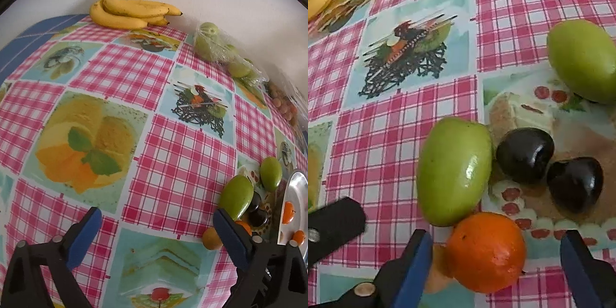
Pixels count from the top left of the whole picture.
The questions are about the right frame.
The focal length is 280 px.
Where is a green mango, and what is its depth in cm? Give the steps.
Position in the image: (455, 177)
Opposite edges: (443, 227), (463, 119)
Size in the image = √((463 − 443)² + (227 − 119)²) = 110 px
Real size ≈ 5.3 cm
Distance = focal length × real size ÷ size in the image = 280 × 5.3 ÷ 110 = 13.5 cm
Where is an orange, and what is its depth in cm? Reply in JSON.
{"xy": [487, 252], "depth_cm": 11.1}
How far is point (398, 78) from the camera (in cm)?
20.3
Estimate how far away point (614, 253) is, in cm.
12.3
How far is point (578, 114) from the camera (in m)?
0.15
